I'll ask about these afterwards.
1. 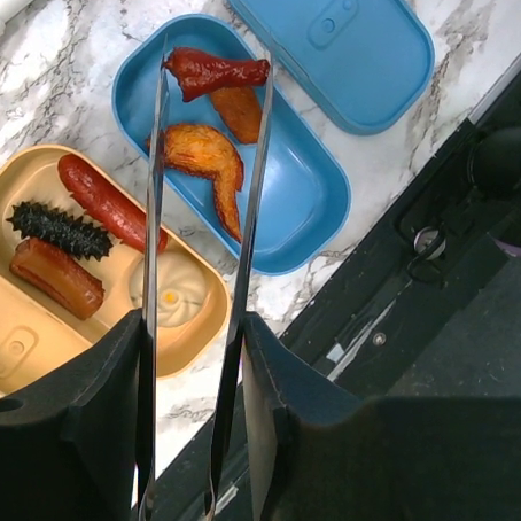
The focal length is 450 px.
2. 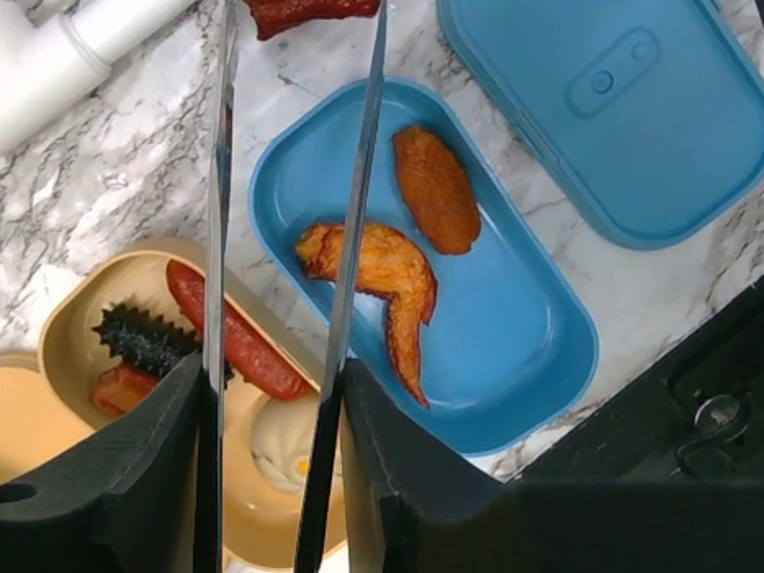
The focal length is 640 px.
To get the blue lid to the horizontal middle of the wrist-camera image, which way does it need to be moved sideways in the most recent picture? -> left
